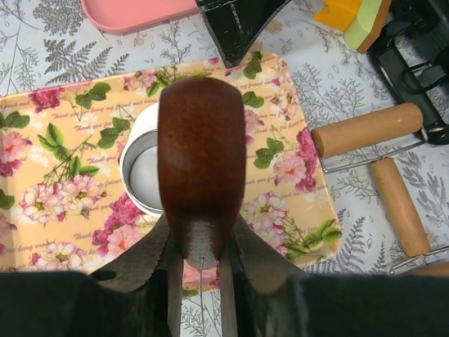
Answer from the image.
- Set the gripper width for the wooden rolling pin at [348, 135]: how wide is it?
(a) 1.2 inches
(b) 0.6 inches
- (a) 1.2 inches
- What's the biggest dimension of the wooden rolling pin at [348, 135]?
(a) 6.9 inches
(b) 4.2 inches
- (b) 4.2 inches
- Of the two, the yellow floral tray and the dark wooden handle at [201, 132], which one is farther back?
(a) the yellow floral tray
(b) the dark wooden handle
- (a) the yellow floral tray
